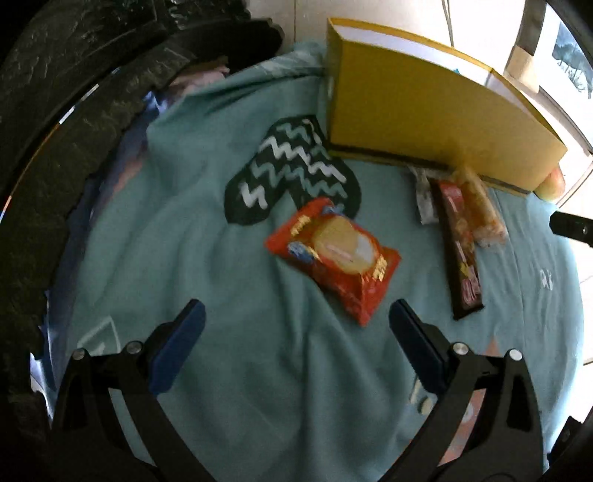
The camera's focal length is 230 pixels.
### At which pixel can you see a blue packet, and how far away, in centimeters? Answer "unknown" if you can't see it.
unknown

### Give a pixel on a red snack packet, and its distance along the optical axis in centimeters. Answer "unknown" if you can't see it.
(333, 252), 15 cm

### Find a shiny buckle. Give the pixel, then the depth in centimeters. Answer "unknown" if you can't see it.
unknown

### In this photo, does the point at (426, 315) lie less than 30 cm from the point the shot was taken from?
Yes

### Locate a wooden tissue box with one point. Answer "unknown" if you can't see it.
unknown

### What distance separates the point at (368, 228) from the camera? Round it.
18 cm

